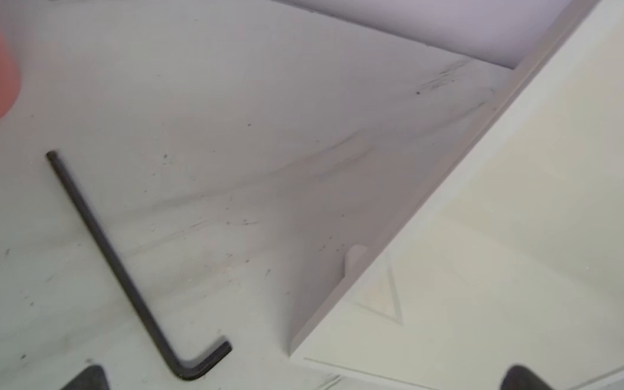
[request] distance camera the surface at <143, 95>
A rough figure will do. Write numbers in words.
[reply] Thirty-six centimetres
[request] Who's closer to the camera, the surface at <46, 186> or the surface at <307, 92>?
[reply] The surface at <46, 186>
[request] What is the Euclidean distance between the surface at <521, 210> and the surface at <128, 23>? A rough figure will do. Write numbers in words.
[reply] Thirty-eight centimetres
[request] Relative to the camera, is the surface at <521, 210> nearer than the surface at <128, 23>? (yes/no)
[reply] Yes
